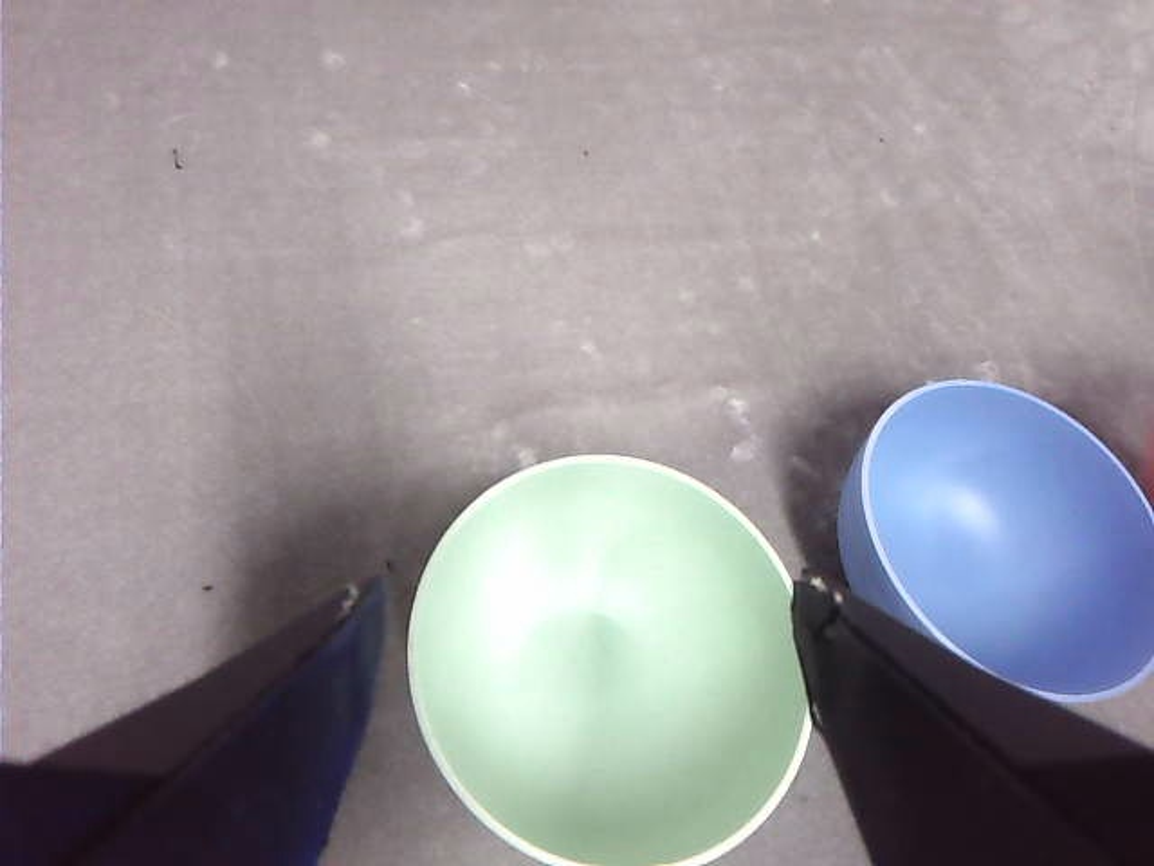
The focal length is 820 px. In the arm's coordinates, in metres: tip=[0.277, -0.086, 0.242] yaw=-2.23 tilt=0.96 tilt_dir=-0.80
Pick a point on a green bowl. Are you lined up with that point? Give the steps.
Green bowl: at (604, 659)
Spot straight below the gripper: (492, 794)
Error right in the image: about 0.050 m
Error up in the image: about 0.066 m
Image right, in the arm's axes = (cos(yaw), sin(yaw)) = (cos(-2.23), sin(-2.23)) = (-0.612, -0.790)
Image up, in the arm's axes = (-sin(yaw), cos(yaw)) = (0.790, -0.612)
Move = error right * image right + error up * image up = 0.050 * (-0.612, -0.790) + 0.066 * (0.790, -0.612) = (0.022, -0.080) m
New position = tip + move = (0.277, -0.086) + (0.022, -0.080) = (0.299, -0.166) m
Length of the move = sqrt(0.022^2 + (-0.080)^2) = 0.083 m
Lined up (within 0.02 m)? 0.083 >= 0.02, so no
